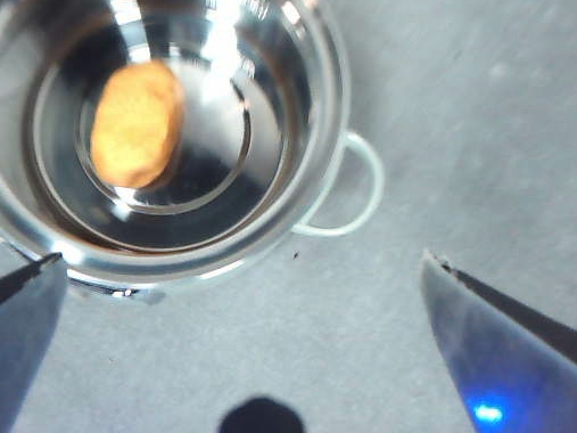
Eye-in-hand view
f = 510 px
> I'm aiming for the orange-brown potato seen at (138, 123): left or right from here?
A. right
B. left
B
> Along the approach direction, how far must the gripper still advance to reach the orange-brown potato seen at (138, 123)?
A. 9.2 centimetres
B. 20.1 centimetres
B
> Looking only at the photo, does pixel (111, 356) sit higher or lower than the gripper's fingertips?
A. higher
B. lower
B
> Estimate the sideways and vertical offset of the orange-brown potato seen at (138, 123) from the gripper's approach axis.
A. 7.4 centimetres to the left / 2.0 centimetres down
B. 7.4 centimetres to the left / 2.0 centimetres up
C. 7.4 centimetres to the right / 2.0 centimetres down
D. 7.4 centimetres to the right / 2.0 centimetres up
A
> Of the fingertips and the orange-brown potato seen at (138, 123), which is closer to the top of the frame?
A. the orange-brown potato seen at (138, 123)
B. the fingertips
A
